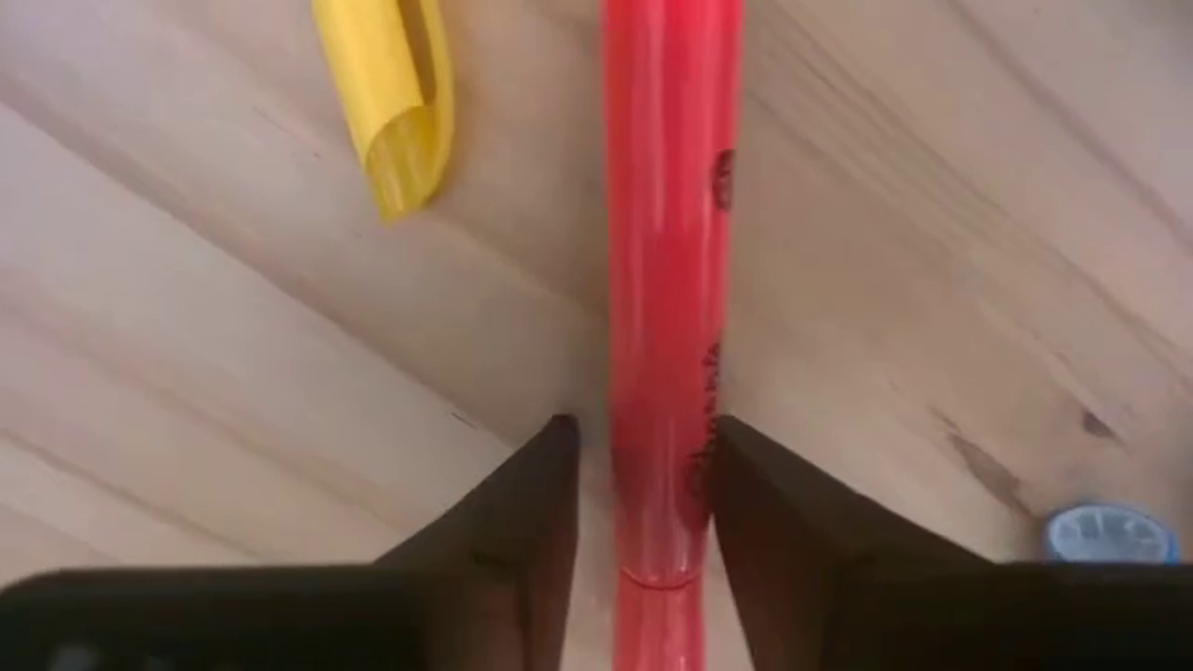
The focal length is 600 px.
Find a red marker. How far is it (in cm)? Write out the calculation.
Position in the image: (664, 280)
Edge pixels: (610, 335), (720, 335)
Size in pixels = 720 - 610 = 110 px
Real size: about 1.6 cm
Distance = focal length * real size / size in pixels = 600 * 1.6 / 110 = 8.7 cm
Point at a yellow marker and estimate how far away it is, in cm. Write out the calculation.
Position in the image: (390, 94)
Edge pixels: (345, 112), (454, 79)
Size in pixels = sqrt((454 - 345)^2 + (112 - 79)^2) = 114 px
Real size: about 1.6 cm
Distance = focal length * real size / size in pixels = 600 * 1.6 / 114 = 8.4 cm
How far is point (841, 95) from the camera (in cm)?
9.0
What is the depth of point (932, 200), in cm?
9.5
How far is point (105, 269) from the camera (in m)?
0.10
